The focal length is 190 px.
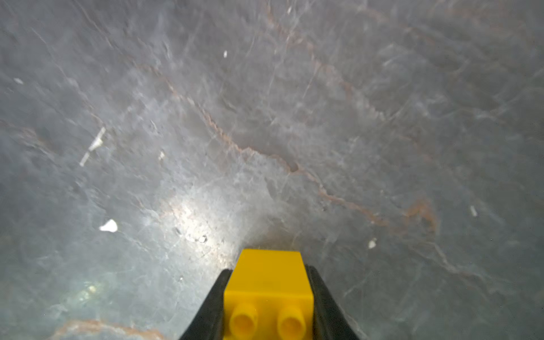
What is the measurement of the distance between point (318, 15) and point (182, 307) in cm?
16.8

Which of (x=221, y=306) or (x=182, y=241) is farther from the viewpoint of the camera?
(x=182, y=241)

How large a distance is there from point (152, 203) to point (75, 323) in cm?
8.4

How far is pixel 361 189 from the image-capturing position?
0.331ft

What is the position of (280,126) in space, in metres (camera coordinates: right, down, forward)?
(0.008, -0.022, 0.103)

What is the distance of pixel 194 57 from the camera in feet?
0.347

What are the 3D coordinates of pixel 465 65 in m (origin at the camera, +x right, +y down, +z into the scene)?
(0.101, -0.049, 0.096)

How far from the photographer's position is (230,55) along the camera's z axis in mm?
104

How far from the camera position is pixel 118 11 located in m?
0.108

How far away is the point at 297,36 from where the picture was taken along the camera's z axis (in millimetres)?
102

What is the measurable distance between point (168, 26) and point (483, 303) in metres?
0.218

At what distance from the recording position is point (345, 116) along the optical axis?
0.330 ft

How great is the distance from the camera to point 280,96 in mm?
103

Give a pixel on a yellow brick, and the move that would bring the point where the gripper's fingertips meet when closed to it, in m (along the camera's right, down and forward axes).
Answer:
(268, 284), offset (0.000, -0.008, -0.019)

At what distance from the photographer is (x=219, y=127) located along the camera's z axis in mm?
106

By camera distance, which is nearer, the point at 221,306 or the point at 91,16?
the point at 221,306

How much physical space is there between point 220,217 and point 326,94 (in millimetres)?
85
